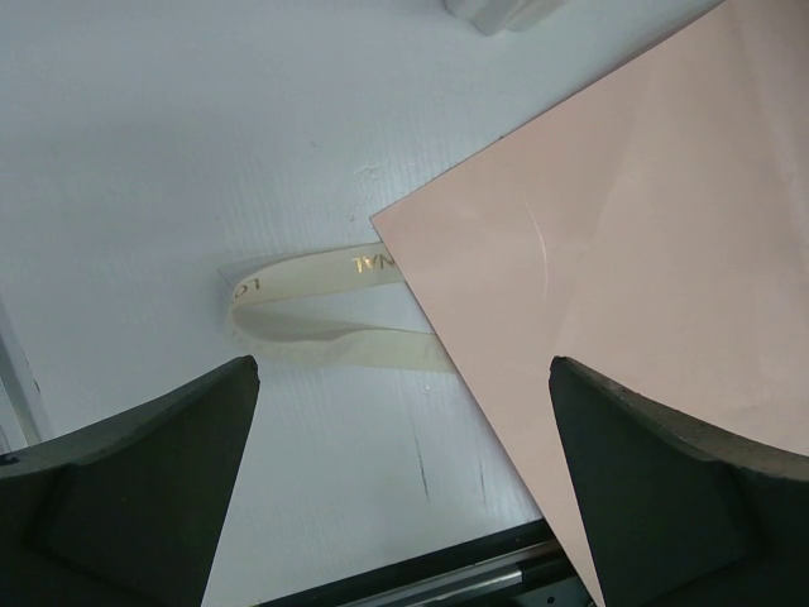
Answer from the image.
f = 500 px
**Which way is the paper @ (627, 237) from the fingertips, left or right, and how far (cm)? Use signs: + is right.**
14.7

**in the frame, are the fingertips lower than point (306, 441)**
no

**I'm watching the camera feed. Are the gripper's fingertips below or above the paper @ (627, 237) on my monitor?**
below

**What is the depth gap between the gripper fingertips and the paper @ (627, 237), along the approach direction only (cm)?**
16.3

